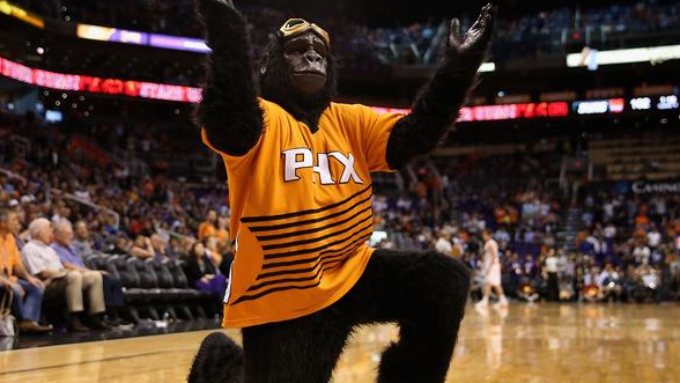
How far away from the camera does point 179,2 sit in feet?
102

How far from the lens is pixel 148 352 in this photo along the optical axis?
6149 millimetres

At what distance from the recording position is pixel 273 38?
2.66 meters

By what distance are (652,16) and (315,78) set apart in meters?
32.0

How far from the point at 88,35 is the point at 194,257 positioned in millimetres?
18487

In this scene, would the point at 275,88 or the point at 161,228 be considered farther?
the point at 161,228

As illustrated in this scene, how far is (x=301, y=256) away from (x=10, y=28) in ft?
87.0

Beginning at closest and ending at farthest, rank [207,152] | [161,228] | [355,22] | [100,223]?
1. [100,223]
2. [161,228]
3. [207,152]
4. [355,22]

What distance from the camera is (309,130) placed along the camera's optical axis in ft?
8.27

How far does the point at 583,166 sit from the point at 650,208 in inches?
193

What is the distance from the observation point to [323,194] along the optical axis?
2.40m

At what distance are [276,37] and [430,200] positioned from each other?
90.6 feet

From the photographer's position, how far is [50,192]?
53.6 ft

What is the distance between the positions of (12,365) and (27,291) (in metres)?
2.82

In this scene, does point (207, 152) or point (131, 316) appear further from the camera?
point (207, 152)

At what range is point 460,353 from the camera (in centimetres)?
604

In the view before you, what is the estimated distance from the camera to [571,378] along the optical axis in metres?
4.42

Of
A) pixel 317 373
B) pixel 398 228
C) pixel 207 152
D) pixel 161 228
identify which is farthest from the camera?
pixel 207 152

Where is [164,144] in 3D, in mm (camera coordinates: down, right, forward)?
(-1912, -7065, 30084)

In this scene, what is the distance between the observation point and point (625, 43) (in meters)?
30.6

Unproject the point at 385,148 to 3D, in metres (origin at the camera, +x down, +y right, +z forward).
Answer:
(-0.15, 0.16, 2.66)

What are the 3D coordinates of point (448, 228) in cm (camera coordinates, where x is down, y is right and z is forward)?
(114, 332, 2305)

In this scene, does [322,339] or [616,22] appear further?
[616,22]
